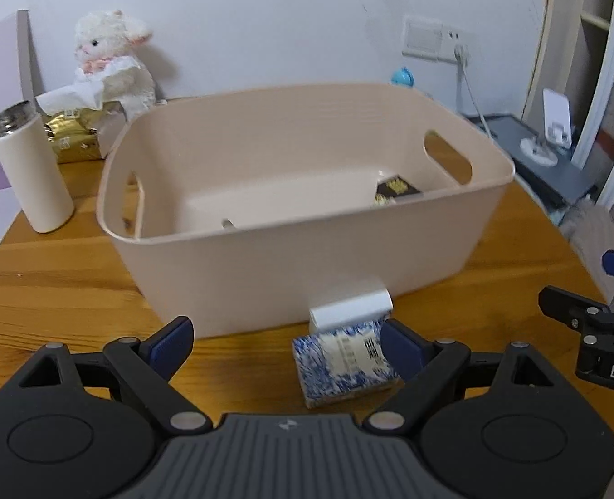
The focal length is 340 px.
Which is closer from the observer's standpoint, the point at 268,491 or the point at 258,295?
the point at 268,491

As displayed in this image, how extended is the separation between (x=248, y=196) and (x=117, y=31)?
39.9 centimetres

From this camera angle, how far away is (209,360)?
233mm

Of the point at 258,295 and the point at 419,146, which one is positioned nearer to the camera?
the point at 258,295

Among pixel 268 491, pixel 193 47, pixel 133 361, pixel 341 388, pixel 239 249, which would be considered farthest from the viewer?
pixel 193 47

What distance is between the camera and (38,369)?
6.9 cm

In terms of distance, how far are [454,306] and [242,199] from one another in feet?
0.786

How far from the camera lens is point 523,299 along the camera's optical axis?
27.8cm

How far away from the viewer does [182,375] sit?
0.729 feet

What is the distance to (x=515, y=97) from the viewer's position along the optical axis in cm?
69.3

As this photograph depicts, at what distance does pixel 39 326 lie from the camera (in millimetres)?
234

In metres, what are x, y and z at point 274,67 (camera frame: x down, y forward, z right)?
(-0.360, 0.601, -0.061)

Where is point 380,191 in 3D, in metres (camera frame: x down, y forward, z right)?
(-0.059, 0.337, 0.075)

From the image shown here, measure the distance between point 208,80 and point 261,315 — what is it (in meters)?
0.559

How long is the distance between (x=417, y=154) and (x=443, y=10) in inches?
18.51

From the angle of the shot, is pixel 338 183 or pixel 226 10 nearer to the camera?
pixel 338 183

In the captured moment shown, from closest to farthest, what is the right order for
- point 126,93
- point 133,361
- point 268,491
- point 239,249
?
point 268,491, point 133,361, point 239,249, point 126,93

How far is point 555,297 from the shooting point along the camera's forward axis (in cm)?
15.4

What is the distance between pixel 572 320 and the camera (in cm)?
13.7

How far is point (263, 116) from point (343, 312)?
0.211 meters

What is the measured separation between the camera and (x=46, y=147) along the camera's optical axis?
0.275 meters

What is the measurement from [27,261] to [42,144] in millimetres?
133

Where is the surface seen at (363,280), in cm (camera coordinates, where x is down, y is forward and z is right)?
(2.0, 22.4, 3.8)
